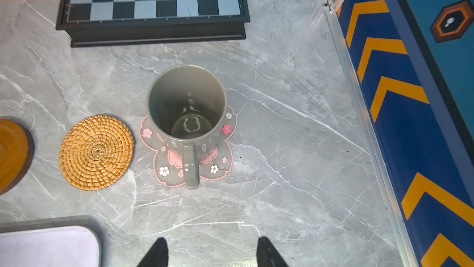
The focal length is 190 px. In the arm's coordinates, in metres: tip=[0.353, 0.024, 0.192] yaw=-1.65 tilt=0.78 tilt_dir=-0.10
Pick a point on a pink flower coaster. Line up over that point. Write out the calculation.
Pink flower coaster: pixel (217, 162)
Going straight down, the gripper lands at: (207, 218)
Gap right in the picture: about 0.015 m
Gap up in the picture: about 0.075 m
Picture right, in the arm's axes = (cos(yaw), sin(yaw)) = (cos(-1.65), sin(-1.65)) = (-0.079, -0.997)
Picture up, in the arm's axes = (-sin(yaw), cos(yaw)) = (0.997, -0.079)
Move = gap right * picture right + gap up * picture up = 0.015 * (-0.079, -0.997) + 0.075 * (0.997, -0.079) = (0.074, -0.021) m
Goal = tip + move = (0.353, 0.024) + (0.074, -0.021) = (0.427, 0.003) m
Length of the move = sqrt(0.074^2 + (-0.021)^2) = 0.077 m
Lined up before moving (within 0.02 m)? 0.077 >= 0.02, so no
